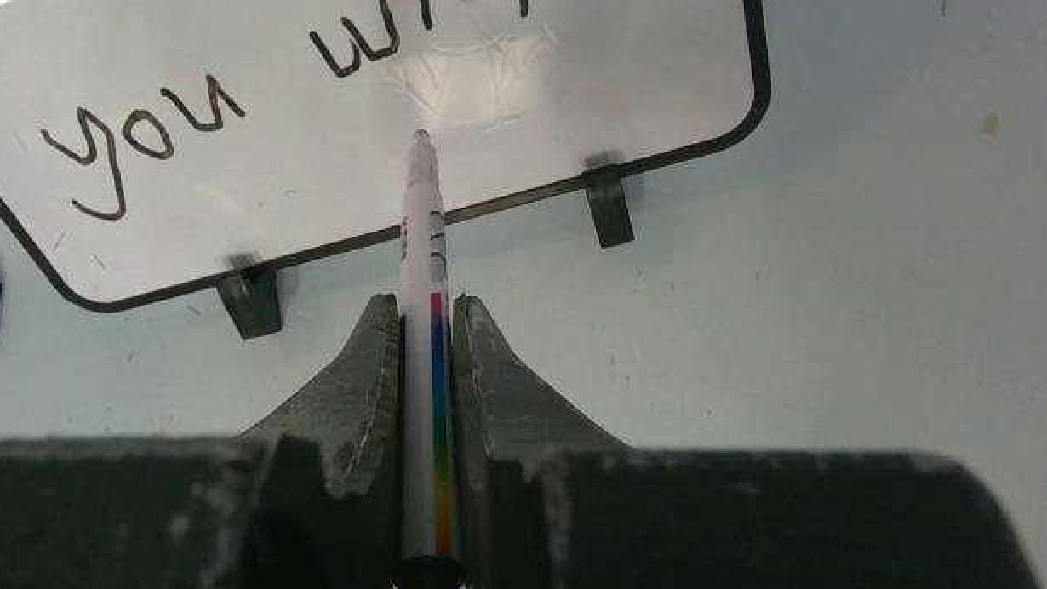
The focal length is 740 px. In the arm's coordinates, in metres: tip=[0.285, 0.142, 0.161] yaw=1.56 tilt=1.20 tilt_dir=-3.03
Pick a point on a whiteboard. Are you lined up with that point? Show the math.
Whiteboard: pixel (176, 5)
Going straight down, the gripper lands at: (432, 313)
Gap right in the image ≈ -0.103 m
Gap up in the image ≈ 0.117 m
Image right, in the arm's axes = (cos(yaw), sin(yaw)) = (cos(1.56), sin(1.56)) = (0.011, 1.000)
Image up, in the arm's axes = (-sin(yaw), cos(yaw)) = (-1.000, 0.011)
Move = gap right · image right + gap up · image up = -0.103 · (0.011, 1.000) + 0.117 · (-1.000, 0.011) = (-0.118, -0.102) m
Goal = tip + move = (0.285, 0.142) + (-0.118, -0.102) = (0.167, 0.040) m
Length of the move = √((-0.118)² + (-0.102)²) = 0.156 m
Lined up (within 0.02 m)? 0.156 ≥ 0.02, so no
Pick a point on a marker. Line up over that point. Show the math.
Marker: pixel (431, 574)
Going straight down, the gripper lands at: (432, 313)
Gap right in the image ≈ 0.015 m
Gap up in the image ≈ -0.042 m
Image right, in the arm's axes = (cos(yaw), sin(yaw)) = (cos(1.56), sin(1.56)) = (0.011, 1.000)
Image up, in the arm's axes = (-sin(yaw), cos(yaw)) = (-1.000, 0.011)
Move = gap right · image right + gap up · image up = 0.015 · (0.011, 1.000) + (-0.042) · (-1.000, 0.011) = (0.042, 0.015) m
Goal = tip + move = (0.285, 0.142) + (0.042, 0.015) = (0.327, 0.157) m
Length of the move = √(0.042² + 0.015²) = 0.045 m
Lined up to begin with (within 0.02 m)? 0.045 ≥ 0.02, so no
